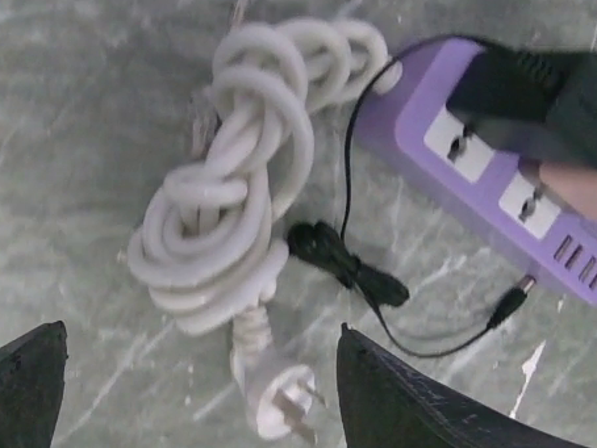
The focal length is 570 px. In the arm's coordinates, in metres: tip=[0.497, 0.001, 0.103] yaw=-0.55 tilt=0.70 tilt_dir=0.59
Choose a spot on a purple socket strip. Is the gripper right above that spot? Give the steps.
Purple socket strip: at (579, 252)
Spot straight below the gripper: (157, 284)
Gap right in the picture: about 0.201 m
Gap up in the picture: about -0.002 m
Picture right, in the arm's axes = (cos(yaw), sin(yaw)) = (cos(-0.55), sin(-0.55)) = (0.853, -0.523)
Picture up, in the arm's axes = (-sin(yaw), cos(yaw)) = (0.523, 0.853)
Move = gap right * picture right + gap up * picture up = 0.201 * (0.853, -0.523) + (-0.002) * (0.523, 0.853) = (0.170, -0.107) m
Target = tip + move = (0.497, 0.001) + (0.170, -0.107) = (0.667, -0.106) m
Length of the move = sqrt(0.170^2 + (-0.107)^2) = 0.201 m
Lined up (within 0.02 m)? 0.201 >= 0.02, so no
